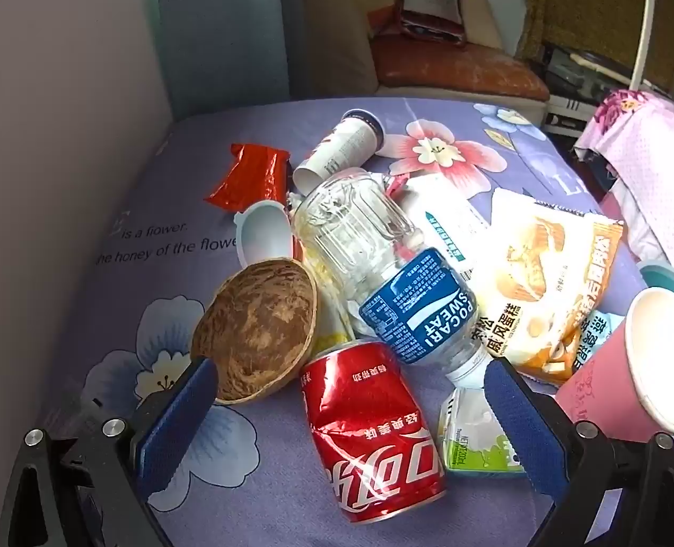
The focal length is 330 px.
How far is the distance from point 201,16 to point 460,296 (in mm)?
551

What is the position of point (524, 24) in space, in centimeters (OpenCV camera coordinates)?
(87.7, -118.6, 101.2)

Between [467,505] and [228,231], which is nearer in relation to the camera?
[467,505]

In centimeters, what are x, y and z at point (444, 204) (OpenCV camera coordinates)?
(9.6, -6.2, 27.7)

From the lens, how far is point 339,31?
73.9 cm

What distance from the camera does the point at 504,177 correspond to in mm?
335

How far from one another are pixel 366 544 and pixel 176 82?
0.630m

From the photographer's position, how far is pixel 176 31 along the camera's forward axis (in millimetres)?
368

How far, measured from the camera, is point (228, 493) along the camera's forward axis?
6.37 inches

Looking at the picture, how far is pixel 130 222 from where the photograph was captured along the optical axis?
31.9 centimetres

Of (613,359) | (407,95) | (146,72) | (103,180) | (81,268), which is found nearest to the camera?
(613,359)

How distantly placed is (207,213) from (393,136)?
0.812 ft

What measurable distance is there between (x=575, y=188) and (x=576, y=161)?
0.686 m

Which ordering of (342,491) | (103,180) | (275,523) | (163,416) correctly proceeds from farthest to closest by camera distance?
(103,180), (275,523), (342,491), (163,416)

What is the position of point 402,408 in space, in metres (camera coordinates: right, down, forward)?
(0.032, 0.067, 0.150)

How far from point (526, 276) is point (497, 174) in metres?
0.191

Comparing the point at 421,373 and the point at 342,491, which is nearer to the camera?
the point at 342,491

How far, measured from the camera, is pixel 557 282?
0.603 ft

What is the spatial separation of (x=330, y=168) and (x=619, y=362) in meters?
0.270

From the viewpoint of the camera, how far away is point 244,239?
25.2 cm

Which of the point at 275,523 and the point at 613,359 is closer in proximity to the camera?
the point at 613,359

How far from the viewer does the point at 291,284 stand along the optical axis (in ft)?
0.740

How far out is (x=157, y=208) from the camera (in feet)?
1.089
